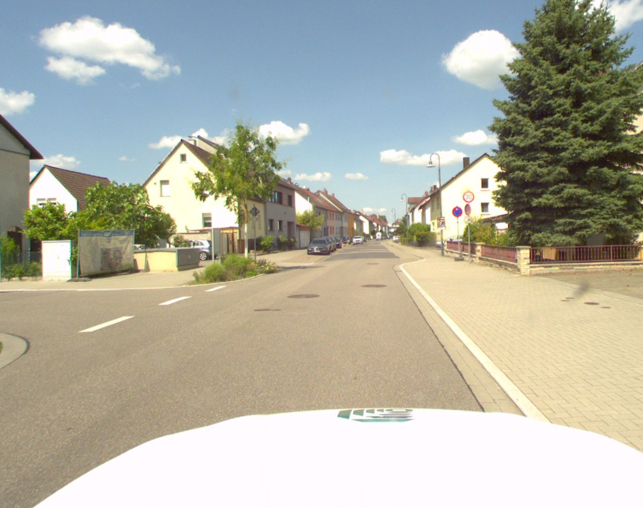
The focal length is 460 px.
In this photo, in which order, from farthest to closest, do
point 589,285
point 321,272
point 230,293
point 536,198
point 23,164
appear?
point 23,164 > point 321,272 > point 536,198 > point 230,293 > point 589,285

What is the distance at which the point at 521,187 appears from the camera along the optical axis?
16824 mm

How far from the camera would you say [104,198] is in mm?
23751

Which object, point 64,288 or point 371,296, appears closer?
point 371,296

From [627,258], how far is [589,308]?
12.3 m

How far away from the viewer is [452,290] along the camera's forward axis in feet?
39.9

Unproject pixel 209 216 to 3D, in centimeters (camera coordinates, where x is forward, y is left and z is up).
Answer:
(4157, 949, 335)

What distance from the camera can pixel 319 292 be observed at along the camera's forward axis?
12.9m

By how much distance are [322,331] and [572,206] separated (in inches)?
492

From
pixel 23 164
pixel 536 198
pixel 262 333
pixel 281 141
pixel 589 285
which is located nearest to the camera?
pixel 262 333

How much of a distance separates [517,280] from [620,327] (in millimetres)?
7350

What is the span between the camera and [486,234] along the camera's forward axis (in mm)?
22937

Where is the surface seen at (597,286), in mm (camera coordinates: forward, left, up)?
(11210, -7136, -829)

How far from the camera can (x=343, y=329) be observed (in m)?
7.77

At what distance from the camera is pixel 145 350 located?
7.08 m

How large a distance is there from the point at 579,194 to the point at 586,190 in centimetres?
29

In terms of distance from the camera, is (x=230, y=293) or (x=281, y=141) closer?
(x=230, y=293)

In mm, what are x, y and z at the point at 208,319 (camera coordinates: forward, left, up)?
(9381, 2148, -1237)

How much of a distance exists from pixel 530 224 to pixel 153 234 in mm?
18521

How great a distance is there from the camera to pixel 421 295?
38.6ft

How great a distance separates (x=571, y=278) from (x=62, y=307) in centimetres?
1405

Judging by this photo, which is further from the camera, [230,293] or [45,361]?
[230,293]

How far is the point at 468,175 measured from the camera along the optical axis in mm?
50604
